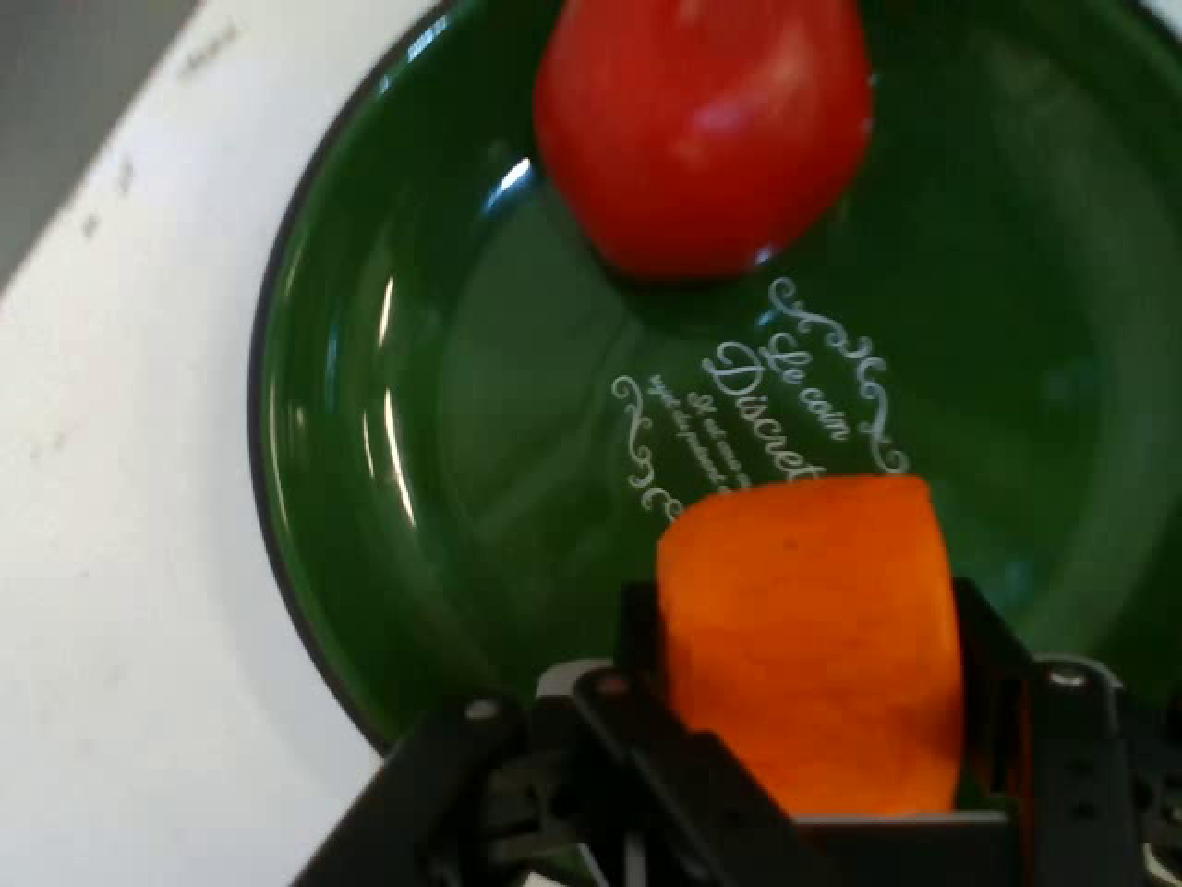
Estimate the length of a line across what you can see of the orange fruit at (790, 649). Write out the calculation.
Real size: about 4.2 cm
Edges: (659, 655), (958, 642)
Apparent size = sqrt((958 - 659)^2 + (655 - 642)^2) = 299 px
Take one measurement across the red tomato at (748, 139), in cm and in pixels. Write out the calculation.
Real size: about 6.7 cm
Edges: (538, 139), (867, 139)
Apparent size = 867 - 538 = 329 px
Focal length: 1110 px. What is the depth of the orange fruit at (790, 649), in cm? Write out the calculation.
Distance = focal length * real size / apparent size = 1110 * 4.2 / 299 = 15.6 cm
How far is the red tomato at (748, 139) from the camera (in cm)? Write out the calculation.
Distance = focal length * real size / apparent size = 1110 * 6.7 / 329 = 22.6 cm
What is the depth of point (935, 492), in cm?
25.4
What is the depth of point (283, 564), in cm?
24.6
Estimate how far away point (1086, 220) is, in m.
0.245
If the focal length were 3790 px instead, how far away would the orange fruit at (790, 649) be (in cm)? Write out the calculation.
Distance = focal length * real size / apparent size = 3790 * 4.2 / 299 = 53.2 cm
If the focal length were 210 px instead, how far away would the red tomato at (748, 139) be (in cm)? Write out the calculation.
Distance = focal length * real size / apparent size = 210 * 6.7 / 329 = 4.3 cm
